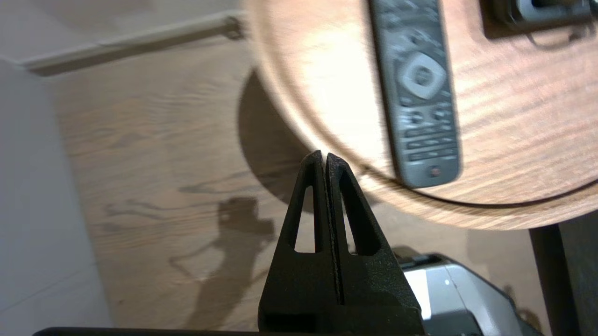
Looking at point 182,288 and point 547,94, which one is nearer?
point 547,94

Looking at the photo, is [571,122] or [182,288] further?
[182,288]

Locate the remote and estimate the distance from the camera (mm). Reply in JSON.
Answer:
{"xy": [418, 94], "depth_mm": 232}

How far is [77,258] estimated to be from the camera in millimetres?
789

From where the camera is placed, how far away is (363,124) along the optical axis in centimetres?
24.7

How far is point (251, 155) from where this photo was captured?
859 mm

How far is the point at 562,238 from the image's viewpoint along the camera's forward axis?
783mm

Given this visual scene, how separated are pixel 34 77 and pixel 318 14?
3.060 feet

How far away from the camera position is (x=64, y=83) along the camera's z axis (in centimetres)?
85.0

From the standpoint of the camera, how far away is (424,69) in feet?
0.760

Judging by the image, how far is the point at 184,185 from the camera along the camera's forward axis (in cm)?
85.6

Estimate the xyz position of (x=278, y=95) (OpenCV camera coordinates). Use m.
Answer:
(-0.015, -0.059, 0.235)

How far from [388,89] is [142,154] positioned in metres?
0.804

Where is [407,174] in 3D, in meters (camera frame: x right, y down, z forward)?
(0.085, 0.003, 0.232)

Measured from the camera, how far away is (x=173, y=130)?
33.64 inches

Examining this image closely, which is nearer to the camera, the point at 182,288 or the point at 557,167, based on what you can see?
the point at 557,167

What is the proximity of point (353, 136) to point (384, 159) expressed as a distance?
31 mm

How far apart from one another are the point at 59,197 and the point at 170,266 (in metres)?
0.340
